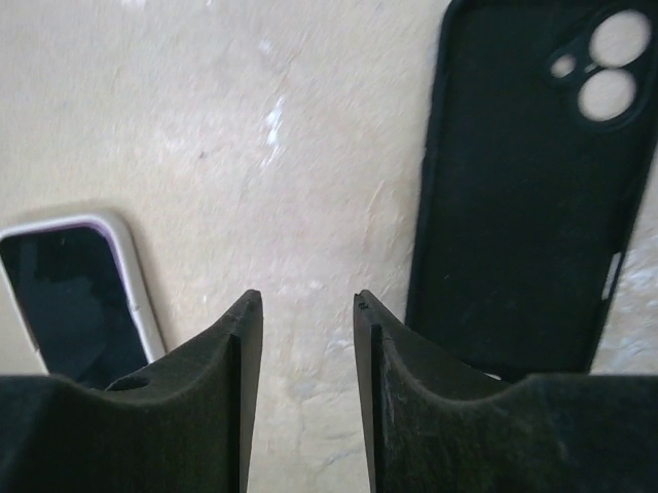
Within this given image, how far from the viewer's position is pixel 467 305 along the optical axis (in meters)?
0.190

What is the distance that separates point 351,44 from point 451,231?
3.24 inches

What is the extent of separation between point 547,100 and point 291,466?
0.214 metres

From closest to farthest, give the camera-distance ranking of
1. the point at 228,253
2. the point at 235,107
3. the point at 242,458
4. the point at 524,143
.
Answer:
the point at 242,458
the point at 524,143
the point at 235,107
the point at 228,253

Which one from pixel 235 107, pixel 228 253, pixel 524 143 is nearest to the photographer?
pixel 524 143

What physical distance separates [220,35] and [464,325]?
0.156m

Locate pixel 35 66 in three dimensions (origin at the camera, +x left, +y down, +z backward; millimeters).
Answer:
(133, -82, -197)

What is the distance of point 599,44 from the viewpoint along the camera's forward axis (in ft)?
0.509

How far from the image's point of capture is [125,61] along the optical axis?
18.9 centimetres

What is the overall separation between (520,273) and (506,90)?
0.071 meters

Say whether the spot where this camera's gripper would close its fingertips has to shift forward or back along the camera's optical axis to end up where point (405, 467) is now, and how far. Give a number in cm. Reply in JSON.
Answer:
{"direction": "back", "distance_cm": 7.9}

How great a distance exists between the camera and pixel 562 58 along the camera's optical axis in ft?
0.516

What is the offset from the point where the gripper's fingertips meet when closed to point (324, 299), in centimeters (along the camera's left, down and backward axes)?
(-0.5, 0.7, -5.6)

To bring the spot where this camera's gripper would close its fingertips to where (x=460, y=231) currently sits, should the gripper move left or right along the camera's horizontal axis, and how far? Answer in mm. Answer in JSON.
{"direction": "right", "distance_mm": 59}

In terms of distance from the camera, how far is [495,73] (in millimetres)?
160

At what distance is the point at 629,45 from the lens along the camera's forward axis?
0.154 meters

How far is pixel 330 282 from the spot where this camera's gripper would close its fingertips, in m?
0.054

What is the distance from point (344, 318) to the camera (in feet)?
0.677

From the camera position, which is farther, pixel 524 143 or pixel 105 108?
pixel 105 108

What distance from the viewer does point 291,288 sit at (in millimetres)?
207

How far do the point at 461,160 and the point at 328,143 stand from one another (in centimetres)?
5.3

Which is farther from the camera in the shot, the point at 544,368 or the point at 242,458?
the point at 544,368

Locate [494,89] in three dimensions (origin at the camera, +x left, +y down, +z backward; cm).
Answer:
(-5.9, -5.6, -16.1)

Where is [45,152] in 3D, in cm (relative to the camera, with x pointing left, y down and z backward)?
(13.7, -4.5, -21.0)

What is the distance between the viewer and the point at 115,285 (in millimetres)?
209

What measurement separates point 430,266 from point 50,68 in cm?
19.0

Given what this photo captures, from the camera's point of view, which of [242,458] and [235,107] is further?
[235,107]
